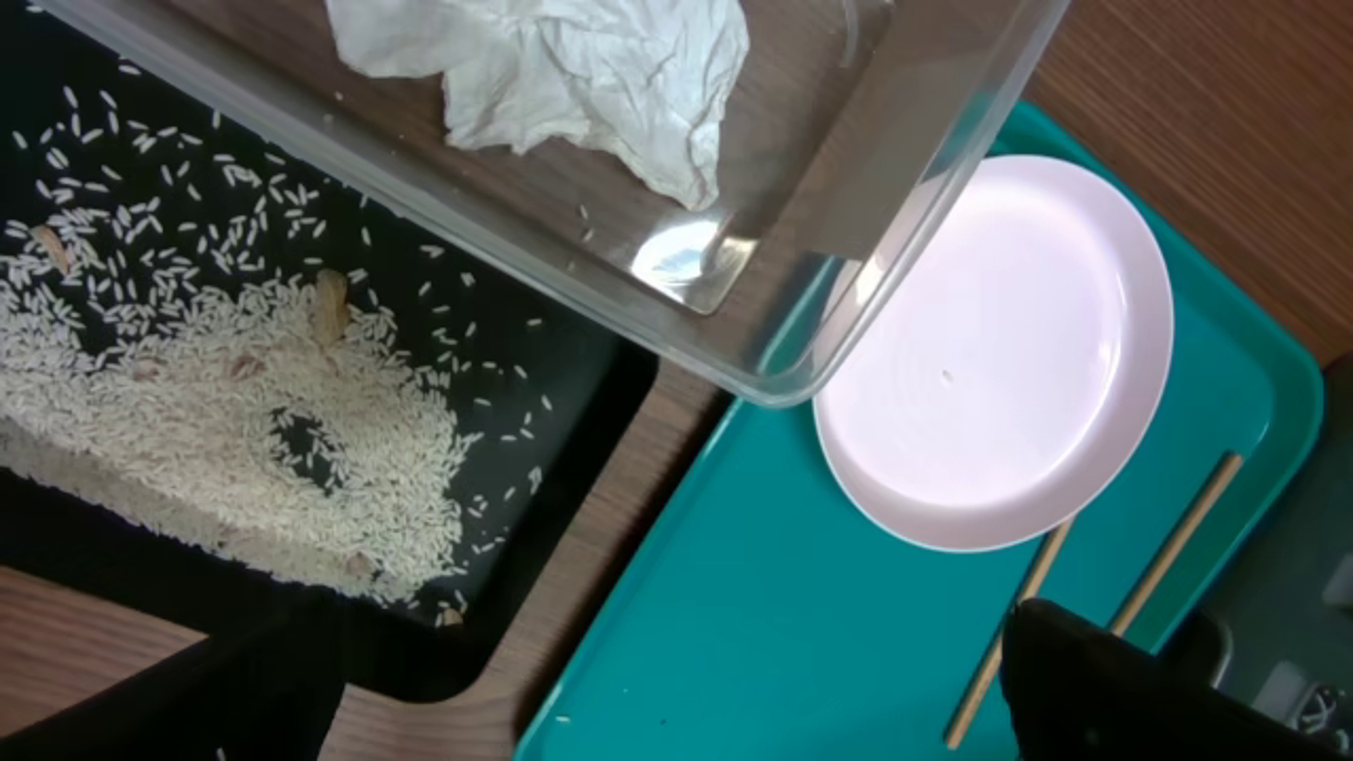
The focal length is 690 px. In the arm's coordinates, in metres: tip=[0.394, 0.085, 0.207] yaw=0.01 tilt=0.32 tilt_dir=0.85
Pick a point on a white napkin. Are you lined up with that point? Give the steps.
White napkin: pixel (603, 72)
Spot straight below the gripper: (570, 356)
Error right in the image ~ 0.014 m
Error up in the image ~ 0.113 m
Image right, in the arm's axes = (cos(yaw), sin(yaw)) = (cos(0.01), sin(0.01)) = (1.000, 0.010)
Image up, in the arm's axes = (-sin(yaw), cos(yaw)) = (-0.010, 1.000)
Move = error right * image right + error up * image up = 0.014 * (1.000, 0.010) + 0.113 * (-0.010, 1.000) = (0.013, 0.113) m
Target = tip + move = (0.394, 0.085) + (0.013, 0.113) = (0.407, 0.198) m
Length of the move = sqrt(0.013**2 + 0.113**2) = 0.114 m
Lined up (within 0.02 m)? 0.114 >= 0.02, so no
